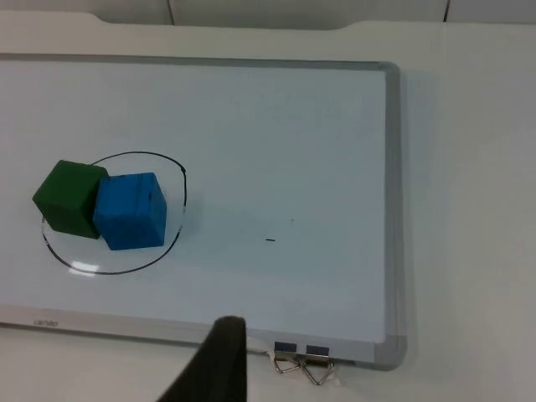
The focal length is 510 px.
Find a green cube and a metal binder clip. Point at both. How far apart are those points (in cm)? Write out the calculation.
Green cube: at (65, 197), depth ≈ 45.5 cm
Metal binder clip: at (316, 356), depth ≈ 39.1 cm
Offset across the image ≈ 24.9 cm
Depth offset = 45.5 - 39.1 = 6.4 cm
Distance = √(offset across the image² + depth offset²) = √(24.9² + 6.4²) = 25.7 cm
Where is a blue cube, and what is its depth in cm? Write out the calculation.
Position in the image: (129, 215)
Edges: (126, 175), (133, 248)
Span in pixels = √((133 - 126)² + (248 - 175)²) = 73 px
Physical span ≈ 6.7 cm
Depth = focal length · physical span / span in pixels = 510 · 6.7 / 73 = 46.8 cm
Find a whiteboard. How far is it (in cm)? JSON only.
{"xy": [278, 141], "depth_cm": 55.6}
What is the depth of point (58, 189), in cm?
46.3
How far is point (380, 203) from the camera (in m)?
0.490
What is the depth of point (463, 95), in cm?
59.3
